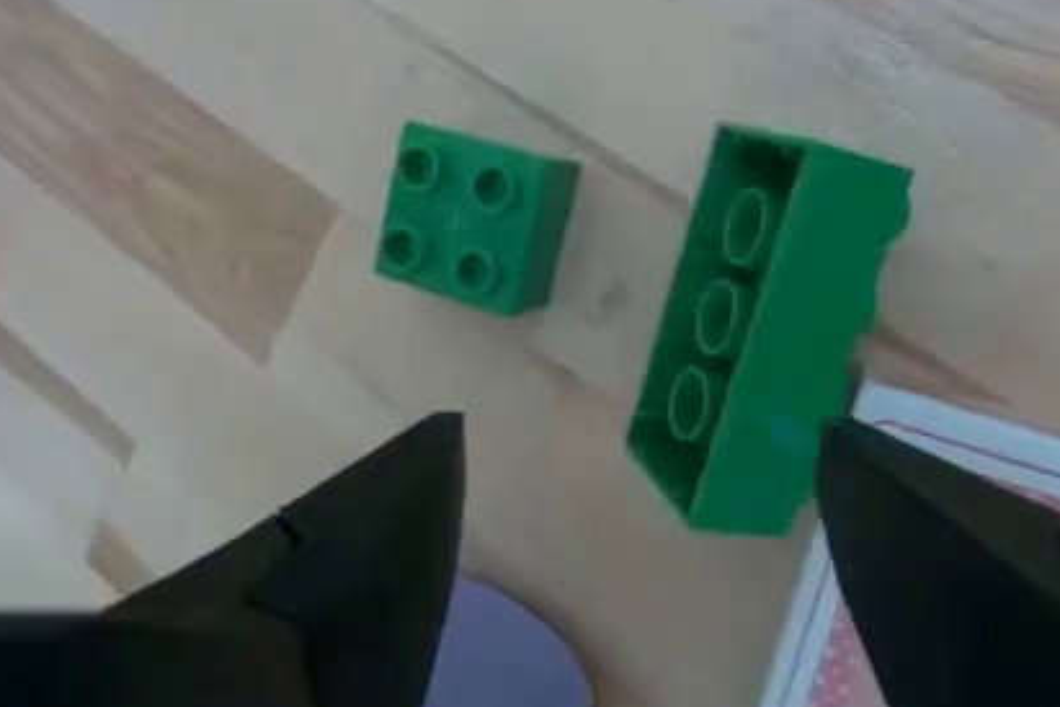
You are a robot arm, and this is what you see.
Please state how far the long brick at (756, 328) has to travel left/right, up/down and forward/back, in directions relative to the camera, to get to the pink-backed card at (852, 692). 2.1 centimeters right, 6.5 centimeters down, 1.8 centimeters forward
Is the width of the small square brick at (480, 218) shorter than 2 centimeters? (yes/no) No
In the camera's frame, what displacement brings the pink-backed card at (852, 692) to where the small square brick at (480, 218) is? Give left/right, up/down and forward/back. 6.7 centimeters left, 8.5 centimeters up, 1.4 centimeters forward
